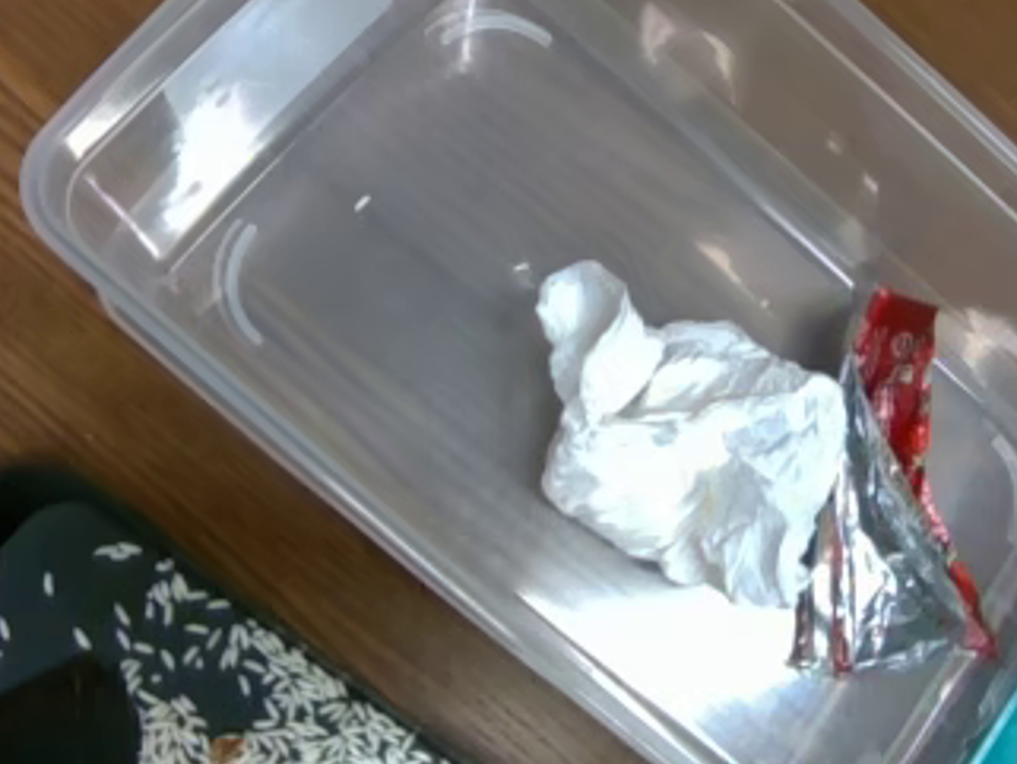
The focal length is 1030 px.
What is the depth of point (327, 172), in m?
0.337
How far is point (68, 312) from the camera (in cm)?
31.6
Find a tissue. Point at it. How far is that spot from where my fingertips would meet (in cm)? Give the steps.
Where the fingertips would meet: at (620, 712), depth ≈ 9.5 cm
Tissue: at (701, 426), depth ≈ 31.5 cm
Forward = object depth - fingertip depth = 31.5 - 9.5 = 22.0 cm
Right of the fingertips ≈ 2.3 cm
Down from the fingertips ≈ -1.0 cm
Distance = √(forward² + right² + down²) = √(22.0² + 2.3² + (-1.0)²) = 22.1 cm
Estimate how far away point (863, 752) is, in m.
0.349
